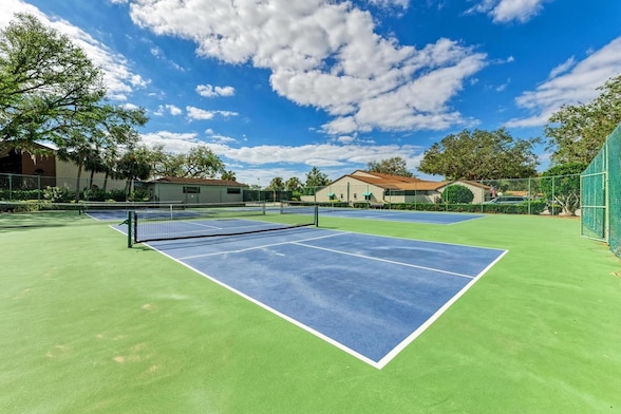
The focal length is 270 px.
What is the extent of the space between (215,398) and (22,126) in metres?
30.9

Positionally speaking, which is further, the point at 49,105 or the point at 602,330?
the point at 49,105

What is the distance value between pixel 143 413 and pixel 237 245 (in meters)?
6.96

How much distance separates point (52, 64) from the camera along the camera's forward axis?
22.5 m

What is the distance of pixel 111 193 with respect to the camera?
32.8m

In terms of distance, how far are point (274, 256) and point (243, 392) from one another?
5.15 metres

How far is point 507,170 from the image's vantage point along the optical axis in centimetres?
4376

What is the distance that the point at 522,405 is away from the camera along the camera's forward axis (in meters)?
2.21

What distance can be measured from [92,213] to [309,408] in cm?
2822

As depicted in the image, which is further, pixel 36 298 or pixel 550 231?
pixel 550 231

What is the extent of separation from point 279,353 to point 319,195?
146ft

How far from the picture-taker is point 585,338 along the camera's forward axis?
3218mm

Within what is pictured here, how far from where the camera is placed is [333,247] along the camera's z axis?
868cm

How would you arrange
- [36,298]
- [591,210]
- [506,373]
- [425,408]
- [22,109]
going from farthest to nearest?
[22,109] > [591,210] > [36,298] > [506,373] > [425,408]

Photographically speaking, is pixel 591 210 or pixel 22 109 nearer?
pixel 591 210

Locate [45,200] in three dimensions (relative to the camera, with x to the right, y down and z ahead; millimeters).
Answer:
(-24934, -663, 25091)

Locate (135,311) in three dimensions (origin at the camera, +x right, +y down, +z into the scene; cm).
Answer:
(-260, 155, 401)

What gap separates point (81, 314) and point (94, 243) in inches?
269

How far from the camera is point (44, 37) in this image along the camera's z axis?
70.1ft

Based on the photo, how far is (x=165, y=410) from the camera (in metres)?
2.16

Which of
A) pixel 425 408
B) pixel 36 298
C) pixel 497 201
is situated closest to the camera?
pixel 425 408

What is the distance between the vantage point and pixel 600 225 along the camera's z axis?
10276 millimetres

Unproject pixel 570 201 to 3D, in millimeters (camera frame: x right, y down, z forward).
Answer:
(21659, -497, 22130)
